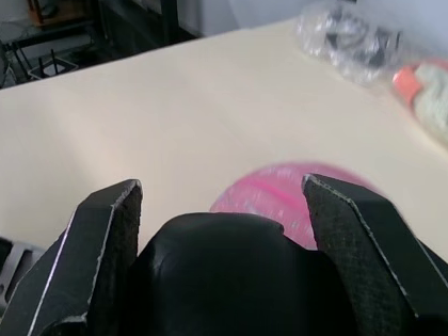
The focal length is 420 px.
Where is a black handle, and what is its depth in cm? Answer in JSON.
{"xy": [235, 312], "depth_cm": 6.5}
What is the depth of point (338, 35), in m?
0.77
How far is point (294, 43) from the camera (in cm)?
87.2
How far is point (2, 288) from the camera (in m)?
0.32
